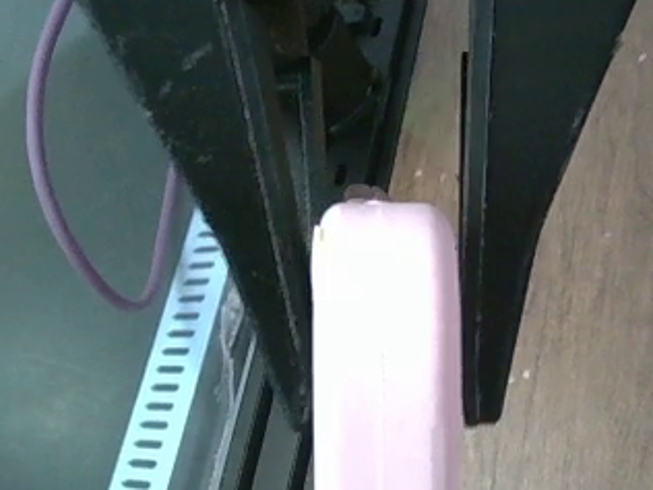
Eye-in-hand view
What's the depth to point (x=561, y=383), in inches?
14.0 in.
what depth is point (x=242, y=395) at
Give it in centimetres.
42.8 cm.
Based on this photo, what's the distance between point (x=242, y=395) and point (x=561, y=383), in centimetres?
16.8 cm.
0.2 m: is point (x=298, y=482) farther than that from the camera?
Yep.
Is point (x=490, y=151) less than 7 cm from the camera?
Nope.
